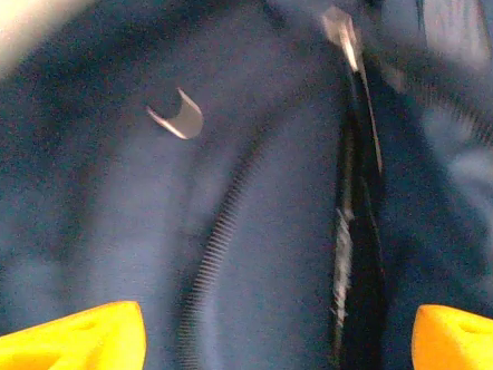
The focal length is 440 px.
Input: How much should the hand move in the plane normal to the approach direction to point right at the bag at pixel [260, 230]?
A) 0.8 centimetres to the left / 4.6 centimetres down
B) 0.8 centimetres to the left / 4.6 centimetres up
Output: A) 0.8 centimetres to the left / 4.6 centimetres down
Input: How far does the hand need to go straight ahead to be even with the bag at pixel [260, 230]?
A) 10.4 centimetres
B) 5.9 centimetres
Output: A) 10.4 centimetres
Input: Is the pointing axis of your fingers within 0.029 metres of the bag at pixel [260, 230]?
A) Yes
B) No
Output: B) No
